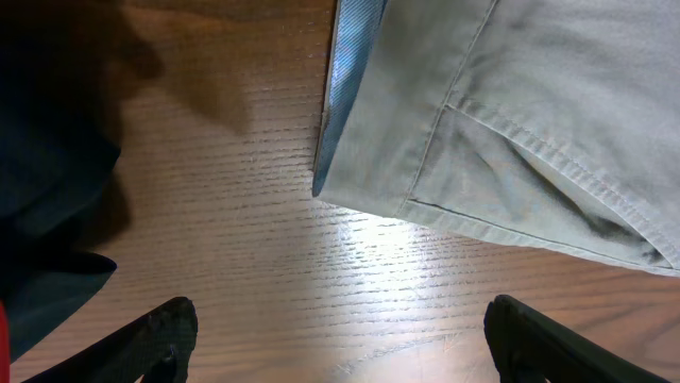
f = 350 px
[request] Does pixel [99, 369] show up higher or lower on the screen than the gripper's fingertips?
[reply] Lower.
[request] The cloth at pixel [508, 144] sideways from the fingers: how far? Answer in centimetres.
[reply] Right 7.4 centimetres.
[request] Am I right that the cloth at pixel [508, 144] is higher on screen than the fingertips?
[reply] Yes.
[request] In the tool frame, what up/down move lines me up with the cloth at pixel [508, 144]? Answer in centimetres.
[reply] Up 2.4 centimetres.
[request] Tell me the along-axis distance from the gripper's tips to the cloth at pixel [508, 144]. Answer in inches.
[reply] ~3.0 inches.
